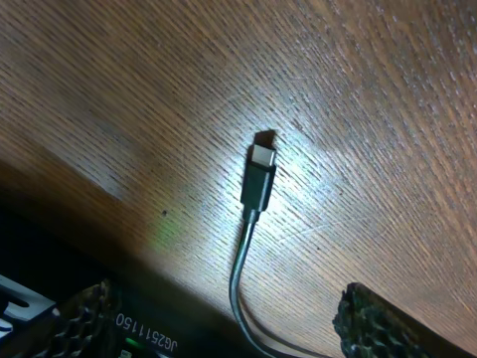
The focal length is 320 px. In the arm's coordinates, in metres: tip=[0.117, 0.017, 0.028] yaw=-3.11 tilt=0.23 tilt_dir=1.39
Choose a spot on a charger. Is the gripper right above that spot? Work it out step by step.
Charger: pixel (259, 179)
Where the gripper would land: (236, 199)
Offset right in the image ≈ 0.008 m
Offset up in the image ≈ 0.015 m
Image right, in the arm's axes = (cos(yaw), sin(yaw)) = (cos(-3.11), sin(-3.11)) = (-1.000, -0.032)
Image up, in the arm's axes = (-sin(yaw), cos(yaw)) = (0.032, -1.000)
Move = offset right · image right + offset up · image up = 0.008 · (-1.000, -0.032) + 0.015 · (0.032, -1.000) = (-0.008, -0.015) m
Goal = tip + move = (0.117, 0.017) + (-0.008, -0.015) = (0.109, 0.002) m
Length of the move = √((-0.008)² + (-0.015)²) = 0.017 m
Lined up (within 0.02 m)? 0.017 < 0.02, so yes
